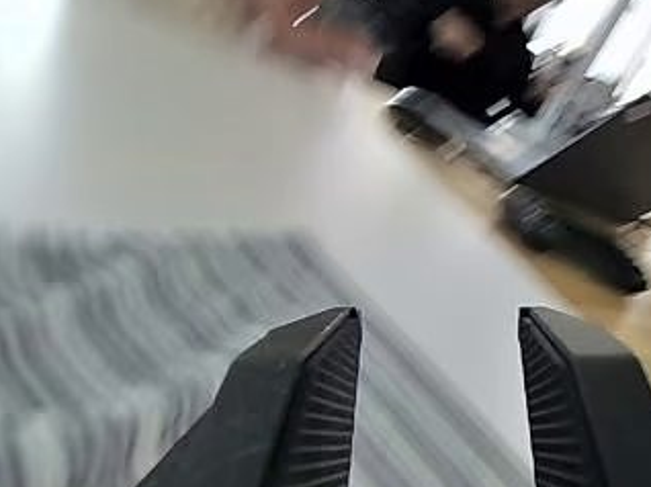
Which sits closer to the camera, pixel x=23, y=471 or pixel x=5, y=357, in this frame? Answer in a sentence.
Pixel x=23, y=471 is closer to the camera.
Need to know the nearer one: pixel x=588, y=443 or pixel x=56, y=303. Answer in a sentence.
Pixel x=588, y=443 is closer to the camera.
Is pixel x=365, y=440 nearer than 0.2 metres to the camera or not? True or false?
False
